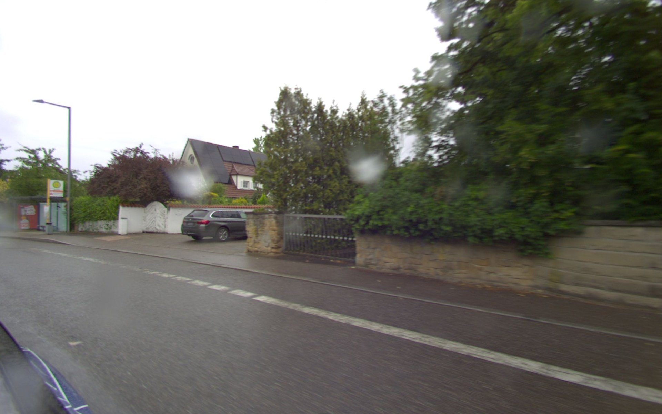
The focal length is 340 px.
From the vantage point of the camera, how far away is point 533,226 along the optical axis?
548cm

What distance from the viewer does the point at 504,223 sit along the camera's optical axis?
225 inches

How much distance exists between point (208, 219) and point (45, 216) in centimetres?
1872

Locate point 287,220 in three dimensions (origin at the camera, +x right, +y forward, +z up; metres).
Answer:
(-1.18, 10.41, -0.44)

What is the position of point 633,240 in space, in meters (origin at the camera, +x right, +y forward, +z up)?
(4.16, 4.65, -0.45)

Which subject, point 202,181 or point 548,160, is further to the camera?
point 202,181

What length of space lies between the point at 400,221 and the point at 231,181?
123 feet

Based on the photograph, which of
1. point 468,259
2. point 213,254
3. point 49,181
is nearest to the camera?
point 468,259

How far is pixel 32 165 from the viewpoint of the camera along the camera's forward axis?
26.6 m

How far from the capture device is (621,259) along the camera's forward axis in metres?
4.75

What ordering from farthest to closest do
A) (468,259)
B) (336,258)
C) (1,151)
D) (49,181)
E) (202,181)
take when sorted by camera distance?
(1,151) → (202,181) → (49,181) → (336,258) → (468,259)

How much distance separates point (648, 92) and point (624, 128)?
1.67ft

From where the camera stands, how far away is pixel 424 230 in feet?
22.6

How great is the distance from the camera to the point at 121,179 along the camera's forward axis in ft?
63.1

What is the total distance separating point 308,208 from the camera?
1119 centimetres

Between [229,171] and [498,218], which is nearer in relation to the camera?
[498,218]

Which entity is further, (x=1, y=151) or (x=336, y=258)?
(x=1, y=151)

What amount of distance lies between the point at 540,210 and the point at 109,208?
21.4 m

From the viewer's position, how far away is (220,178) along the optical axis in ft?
132

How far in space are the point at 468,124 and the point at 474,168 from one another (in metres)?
0.90

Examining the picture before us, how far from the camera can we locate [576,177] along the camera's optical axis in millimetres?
5103

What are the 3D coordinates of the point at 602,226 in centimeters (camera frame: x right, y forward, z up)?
(397, 493, -29)

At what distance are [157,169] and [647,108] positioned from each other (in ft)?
68.7
